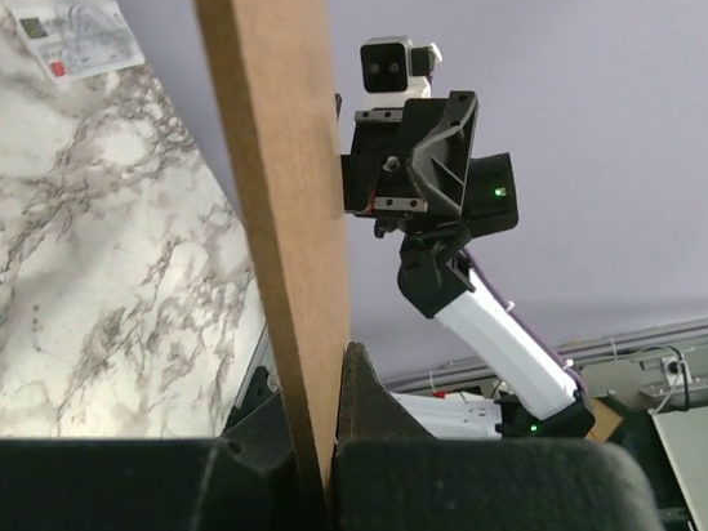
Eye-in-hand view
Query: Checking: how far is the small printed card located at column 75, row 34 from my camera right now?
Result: 57.1 cm
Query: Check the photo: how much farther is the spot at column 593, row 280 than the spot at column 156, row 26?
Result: 15.0 cm
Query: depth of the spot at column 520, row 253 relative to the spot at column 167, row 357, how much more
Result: 23.8 cm
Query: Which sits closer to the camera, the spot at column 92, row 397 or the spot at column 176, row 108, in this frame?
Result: The spot at column 92, row 397
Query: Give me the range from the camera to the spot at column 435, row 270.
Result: 48.7 cm
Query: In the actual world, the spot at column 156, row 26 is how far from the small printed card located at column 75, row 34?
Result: 12.9 cm
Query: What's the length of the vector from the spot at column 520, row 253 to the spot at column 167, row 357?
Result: 55.5 cm
